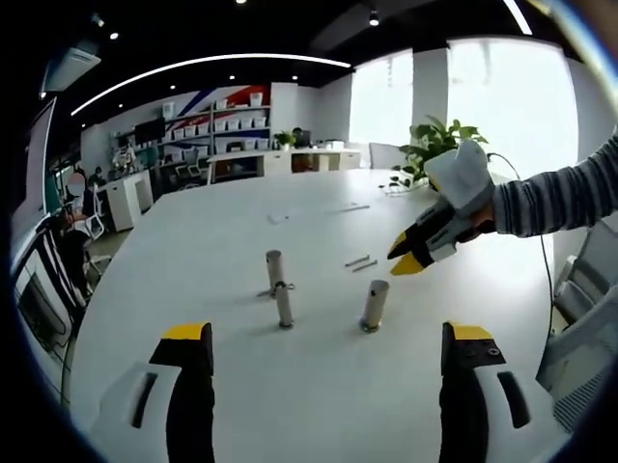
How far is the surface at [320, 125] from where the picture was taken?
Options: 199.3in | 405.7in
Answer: 199.3in
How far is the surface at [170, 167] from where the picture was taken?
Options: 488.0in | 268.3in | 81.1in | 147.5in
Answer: 147.5in
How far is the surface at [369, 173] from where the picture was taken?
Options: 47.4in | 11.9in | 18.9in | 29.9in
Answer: 47.4in
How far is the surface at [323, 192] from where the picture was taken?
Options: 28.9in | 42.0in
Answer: 28.9in
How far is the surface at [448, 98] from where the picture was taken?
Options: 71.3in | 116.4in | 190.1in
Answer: 71.3in
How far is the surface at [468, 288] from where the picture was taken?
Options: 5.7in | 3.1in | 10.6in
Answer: 10.6in
